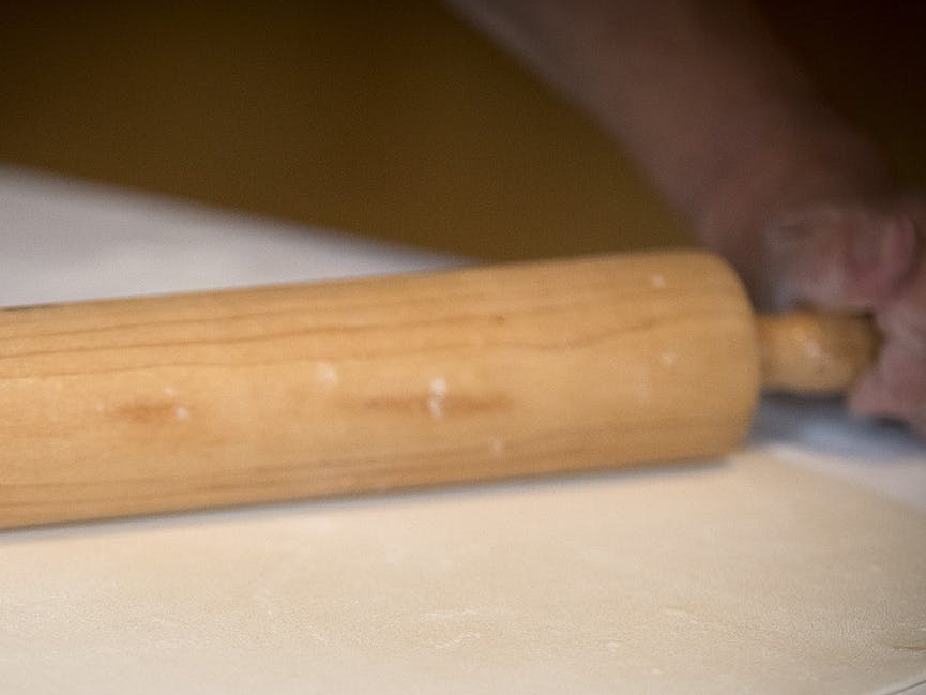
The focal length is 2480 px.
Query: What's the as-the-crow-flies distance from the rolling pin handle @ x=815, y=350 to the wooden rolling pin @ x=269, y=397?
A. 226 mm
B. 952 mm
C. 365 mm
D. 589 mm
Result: A. 226 mm
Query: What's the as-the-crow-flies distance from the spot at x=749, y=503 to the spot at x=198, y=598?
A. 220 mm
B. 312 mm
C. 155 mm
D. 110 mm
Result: A. 220 mm
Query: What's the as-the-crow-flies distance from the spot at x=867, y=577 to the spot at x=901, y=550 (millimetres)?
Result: 32 mm.
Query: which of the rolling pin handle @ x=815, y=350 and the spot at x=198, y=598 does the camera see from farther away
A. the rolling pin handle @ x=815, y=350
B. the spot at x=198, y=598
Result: A. the rolling pin handle @ x=815, y=350
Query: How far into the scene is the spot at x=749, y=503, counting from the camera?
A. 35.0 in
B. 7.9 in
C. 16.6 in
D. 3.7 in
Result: A. 35.0 in
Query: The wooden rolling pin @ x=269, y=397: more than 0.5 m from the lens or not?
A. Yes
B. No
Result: A. Yes
